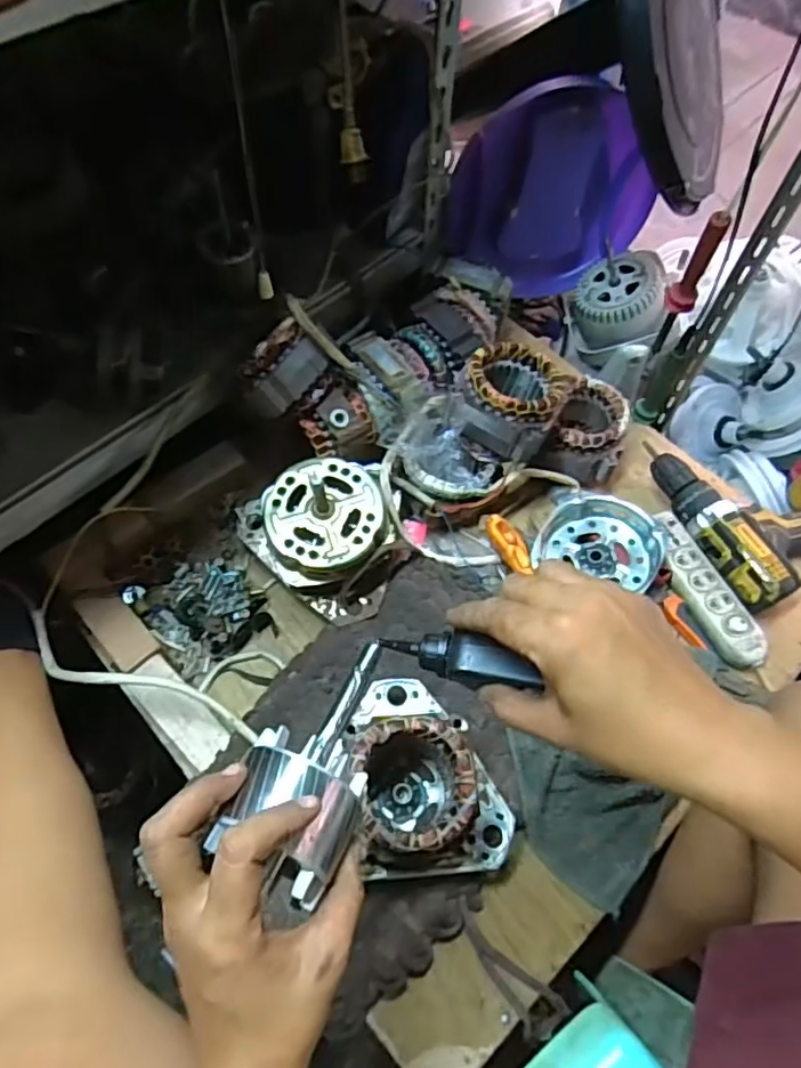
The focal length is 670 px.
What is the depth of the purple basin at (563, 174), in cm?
86.7
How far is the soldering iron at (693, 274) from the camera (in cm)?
67.6
